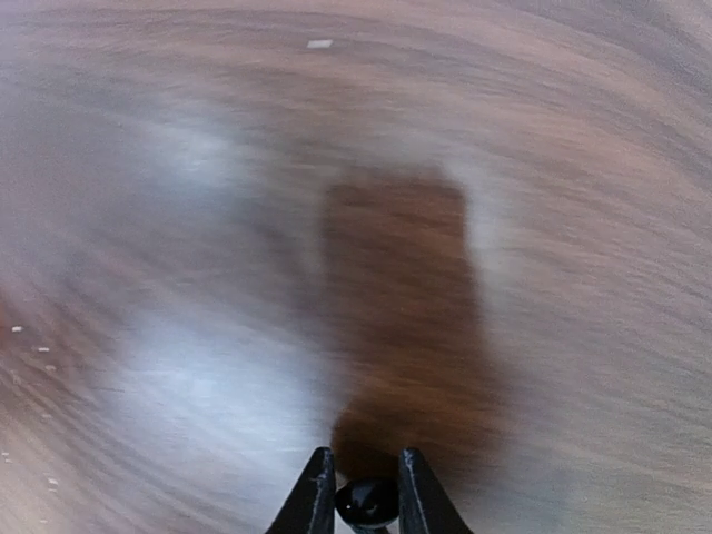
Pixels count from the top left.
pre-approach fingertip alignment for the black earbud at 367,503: right by 0.000 m, then down by 0.002 m
